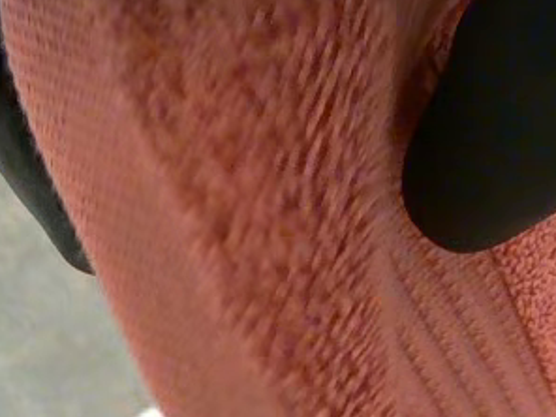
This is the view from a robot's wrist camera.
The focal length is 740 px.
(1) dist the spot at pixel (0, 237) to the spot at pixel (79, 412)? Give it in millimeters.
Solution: The distance is about 181 millimeters.
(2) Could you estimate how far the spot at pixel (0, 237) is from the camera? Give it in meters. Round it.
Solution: Approximately 0.64 meters.
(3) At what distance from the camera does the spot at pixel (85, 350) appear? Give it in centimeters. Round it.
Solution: Estimated at 68 centimeters.
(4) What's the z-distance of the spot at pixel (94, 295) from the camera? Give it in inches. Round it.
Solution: Roughly 26 inches.
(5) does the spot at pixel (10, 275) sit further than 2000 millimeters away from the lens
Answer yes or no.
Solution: No
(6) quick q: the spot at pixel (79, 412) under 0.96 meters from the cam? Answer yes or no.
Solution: Yes
